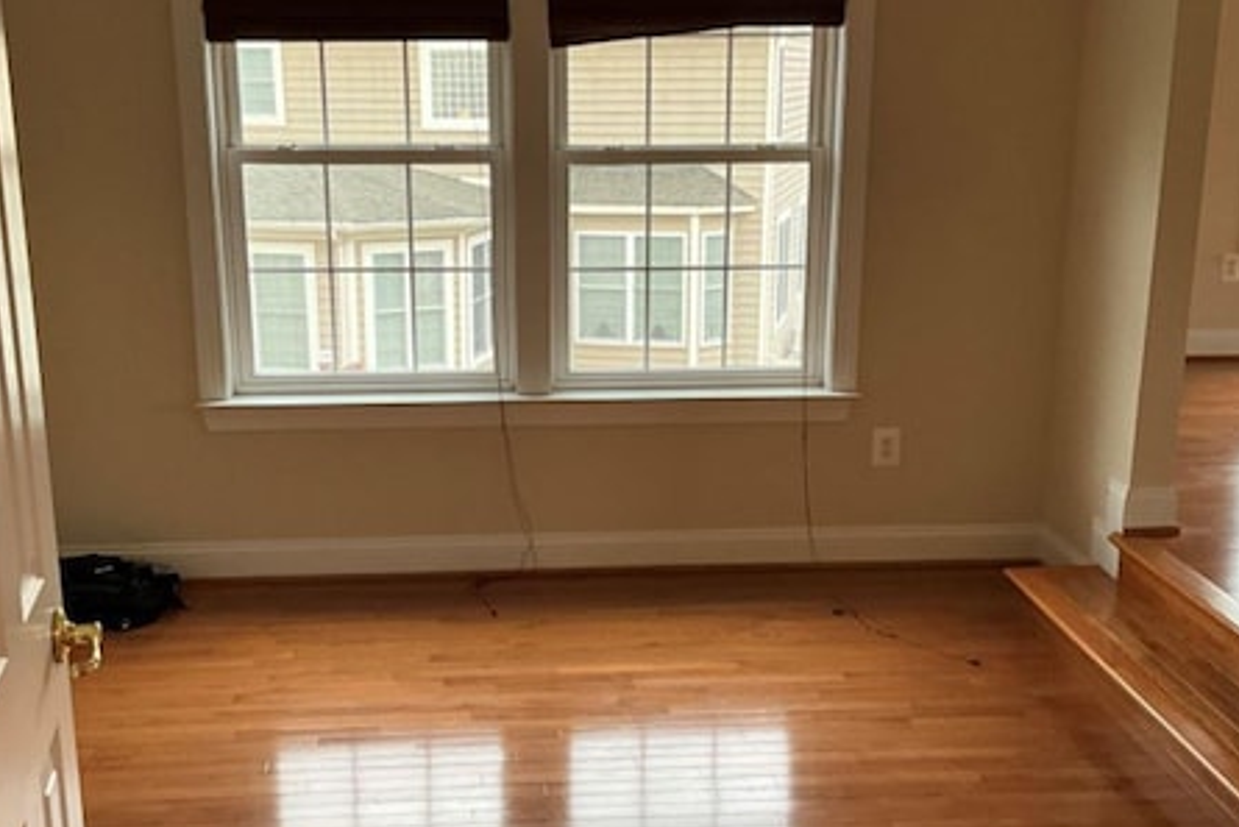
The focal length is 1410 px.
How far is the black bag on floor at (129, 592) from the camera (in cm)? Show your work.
Edge pixels: (61, 592), (182, 592)
Actual span ≈ 35.7 cm
Apparent span = 182 − 61 = 121 px
Depth = focal length × actual span / apparent span = 1410 × 35.7 / 121 = 416.0 cm
